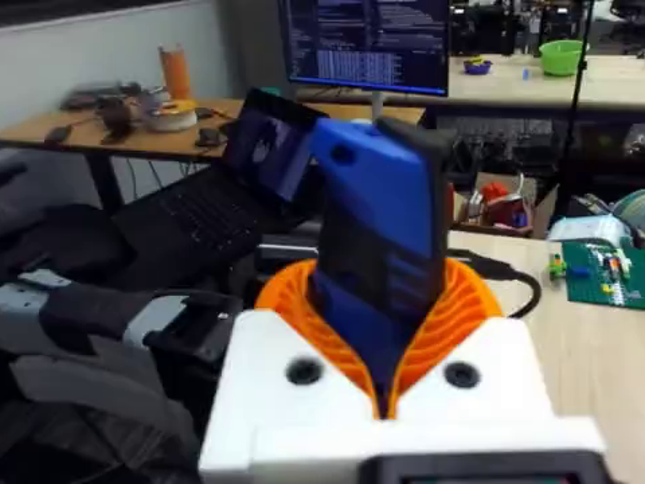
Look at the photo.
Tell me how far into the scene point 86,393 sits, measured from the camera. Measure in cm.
47.5 centimeters
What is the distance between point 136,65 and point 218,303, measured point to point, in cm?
278.5 centimeters
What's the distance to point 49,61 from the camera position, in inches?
92.1 inches
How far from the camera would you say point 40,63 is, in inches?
90.8 inches
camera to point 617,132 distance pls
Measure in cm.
249.3 centimeters
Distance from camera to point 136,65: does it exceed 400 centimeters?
no
